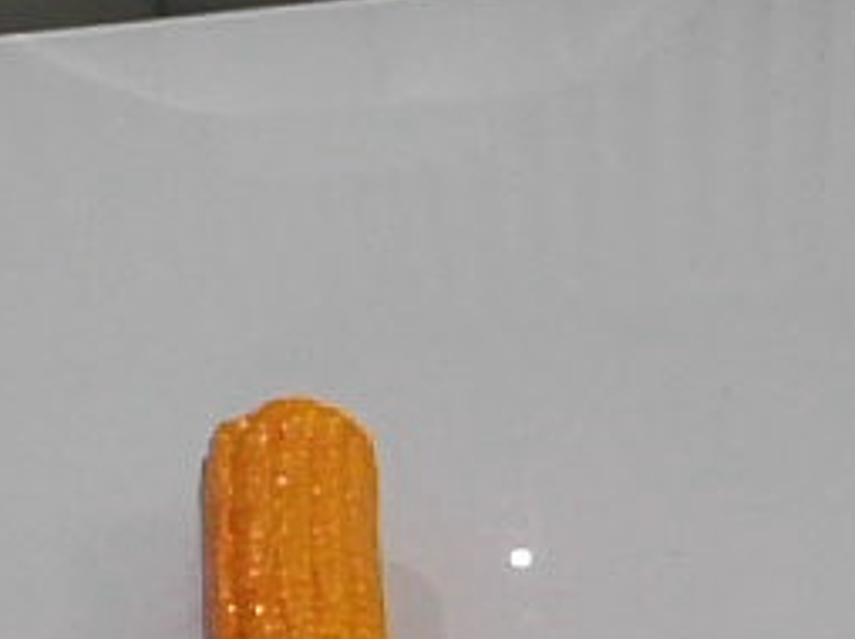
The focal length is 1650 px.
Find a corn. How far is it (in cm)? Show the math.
Pixel: (294, 623)
Edge pixels: (206, 601), (378, 587)
Size in pixels = √((378 − 206)² + (601 − 587)²) = 173 px
Physical size ≈ 3.8 cm
Depth = focal length × physical size / size in pixels = 1650 × 3.8 / 173 = 36.2 cm
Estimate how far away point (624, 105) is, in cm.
70.7
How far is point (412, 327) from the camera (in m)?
0.551
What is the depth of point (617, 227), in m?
0.603
